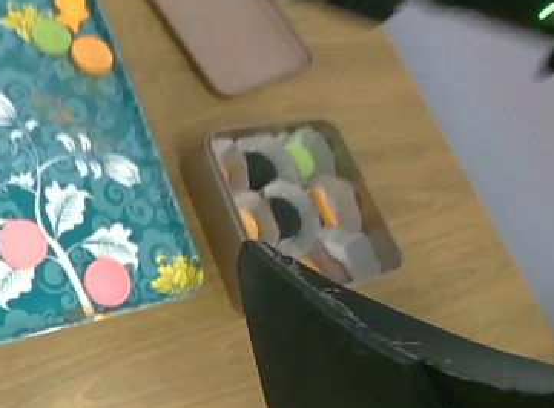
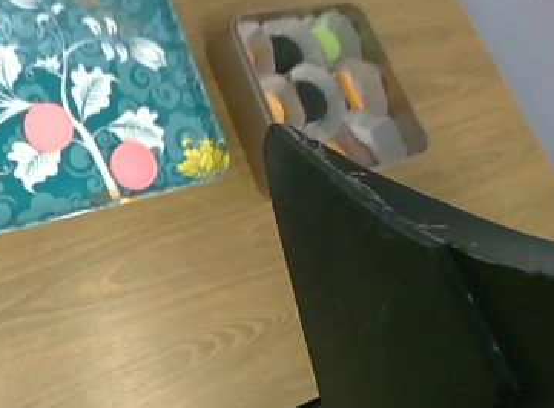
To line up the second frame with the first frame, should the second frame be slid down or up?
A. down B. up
A. down
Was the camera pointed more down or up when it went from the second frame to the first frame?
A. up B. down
A. up
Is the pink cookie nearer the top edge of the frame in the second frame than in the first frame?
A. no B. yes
B. yes
